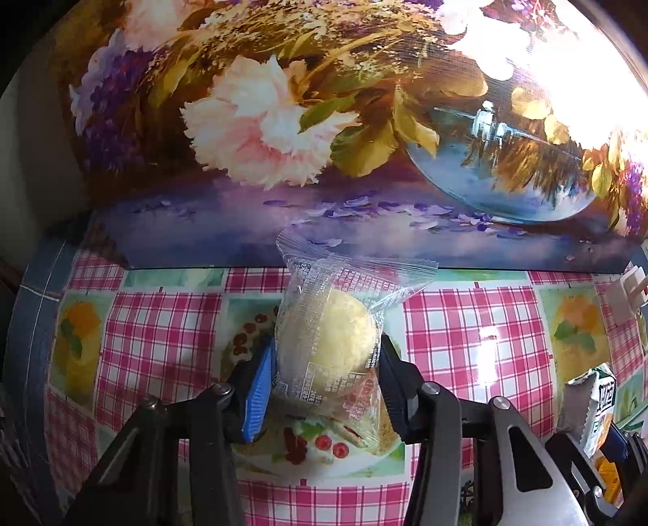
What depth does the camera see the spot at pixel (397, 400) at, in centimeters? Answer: 7.4 cm or so.
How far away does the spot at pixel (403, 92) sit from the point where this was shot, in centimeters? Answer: Somewhere near 8.5 cm.
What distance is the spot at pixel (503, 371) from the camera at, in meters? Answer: I'd say 0.126 m.
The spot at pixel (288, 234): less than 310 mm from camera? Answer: yes
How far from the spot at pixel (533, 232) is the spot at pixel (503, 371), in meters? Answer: Approximately 0.101 m.
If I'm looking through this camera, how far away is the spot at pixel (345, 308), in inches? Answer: It's about 4.1 in away.
